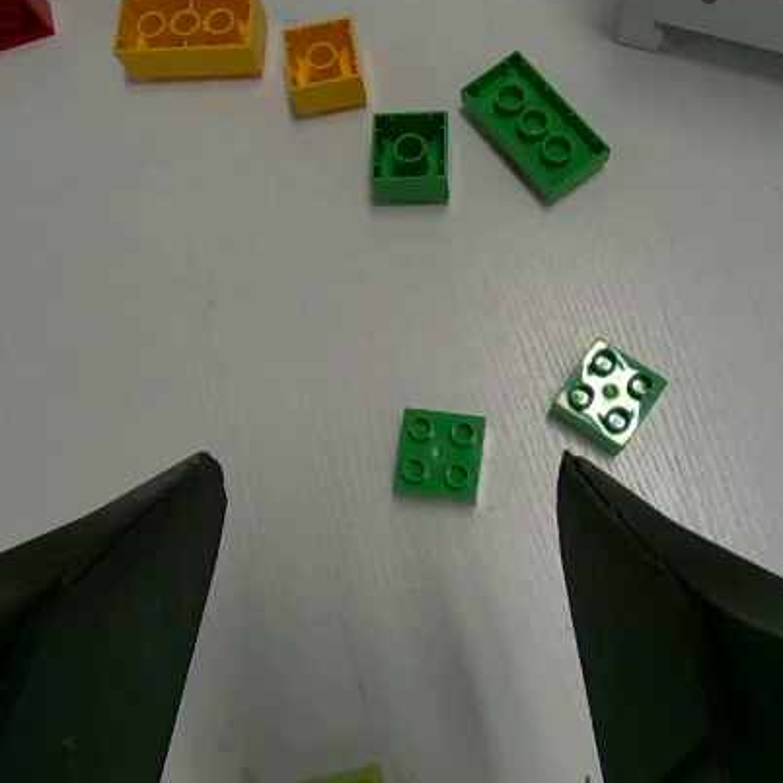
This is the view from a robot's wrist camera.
| range the green lego near (608,396) to the square green brick near (441,445) | 7cm |
| the green lego near (608,396) width | 3cm |
| the square green brick near (441,445) width estimate | 3cm |
